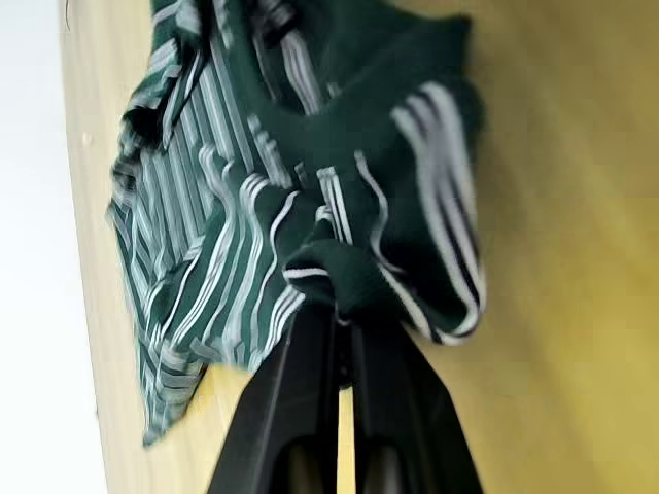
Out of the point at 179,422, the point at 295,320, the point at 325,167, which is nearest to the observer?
the point at 295,320

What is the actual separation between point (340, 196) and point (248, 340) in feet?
0.318

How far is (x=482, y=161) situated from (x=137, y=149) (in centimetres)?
28.5

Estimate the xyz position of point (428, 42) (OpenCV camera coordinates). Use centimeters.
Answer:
(2.5, -5.9, 8.3)

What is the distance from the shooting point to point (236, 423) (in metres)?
0.059

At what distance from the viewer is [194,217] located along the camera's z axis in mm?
199

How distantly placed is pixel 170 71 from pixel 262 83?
4.86 inches

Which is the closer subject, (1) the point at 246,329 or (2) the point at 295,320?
(2) the point at 295,320

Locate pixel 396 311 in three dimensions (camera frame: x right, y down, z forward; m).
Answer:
(0.015, 0.010, 0.074)

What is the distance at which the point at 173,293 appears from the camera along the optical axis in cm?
21.3

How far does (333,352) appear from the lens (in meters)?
0.066

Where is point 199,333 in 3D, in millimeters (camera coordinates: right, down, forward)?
(-81, 40, 187)

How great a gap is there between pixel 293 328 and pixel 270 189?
8.2cm

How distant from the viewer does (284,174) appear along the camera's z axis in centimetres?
12.8

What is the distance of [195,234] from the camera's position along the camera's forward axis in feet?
0.651

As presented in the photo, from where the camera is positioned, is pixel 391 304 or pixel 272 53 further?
pixel 272 53

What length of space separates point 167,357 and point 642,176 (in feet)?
0.802

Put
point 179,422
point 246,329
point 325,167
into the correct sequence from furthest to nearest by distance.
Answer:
point 179,422 > point 246,329 > point 325,167

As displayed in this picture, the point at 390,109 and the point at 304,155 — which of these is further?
the point at 304,155

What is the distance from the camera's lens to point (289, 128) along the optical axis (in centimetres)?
12.1

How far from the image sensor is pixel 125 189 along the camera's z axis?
29.1 cm

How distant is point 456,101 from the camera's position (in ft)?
0.261
